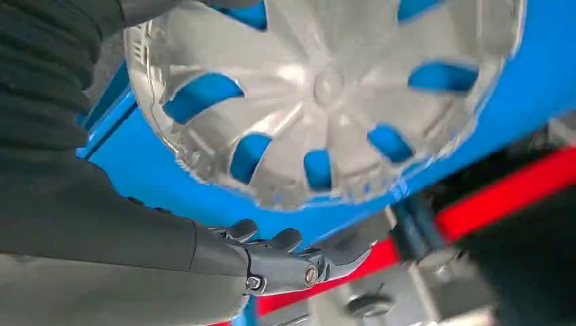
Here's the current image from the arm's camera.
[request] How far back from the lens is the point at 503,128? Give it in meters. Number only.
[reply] 0.375
